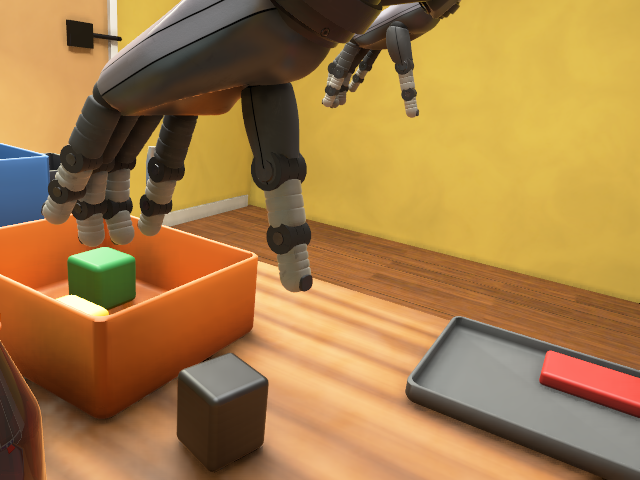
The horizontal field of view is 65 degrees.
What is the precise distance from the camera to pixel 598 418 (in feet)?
1.34

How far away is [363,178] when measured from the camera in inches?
134.70

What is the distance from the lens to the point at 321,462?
335 mm

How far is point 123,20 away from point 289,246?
2783 mm

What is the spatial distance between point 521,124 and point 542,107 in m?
0.14

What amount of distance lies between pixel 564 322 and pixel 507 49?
5.021 feet

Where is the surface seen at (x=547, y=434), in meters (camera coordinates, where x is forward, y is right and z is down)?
(0.359, 0.163, 0.140)

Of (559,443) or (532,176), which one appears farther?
(532,176)

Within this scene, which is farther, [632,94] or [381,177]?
[381,177]

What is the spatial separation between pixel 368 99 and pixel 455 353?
2985mm

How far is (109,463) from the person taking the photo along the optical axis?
1.032 feet

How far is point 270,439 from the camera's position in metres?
0.35

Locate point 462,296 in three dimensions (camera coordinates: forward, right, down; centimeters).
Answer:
(260.4, 74.2, 29.4)

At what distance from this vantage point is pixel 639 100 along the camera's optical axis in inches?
101.21

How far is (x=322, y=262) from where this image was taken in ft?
9.42

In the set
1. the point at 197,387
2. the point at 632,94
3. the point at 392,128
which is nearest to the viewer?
the point at 197,387

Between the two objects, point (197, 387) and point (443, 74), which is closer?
point (197, 387)

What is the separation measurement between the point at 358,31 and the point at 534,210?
3001mm

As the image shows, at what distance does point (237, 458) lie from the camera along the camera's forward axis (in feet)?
1.07

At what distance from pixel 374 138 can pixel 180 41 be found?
10.518 feet

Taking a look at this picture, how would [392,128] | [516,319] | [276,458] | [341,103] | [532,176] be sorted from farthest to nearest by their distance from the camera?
[392,128], [532,176], [516,319], [341,103], [276,458]

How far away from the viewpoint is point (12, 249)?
18.98 inches

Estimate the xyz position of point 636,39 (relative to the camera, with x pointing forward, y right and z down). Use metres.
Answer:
(2.522, 1.597, -1.011)
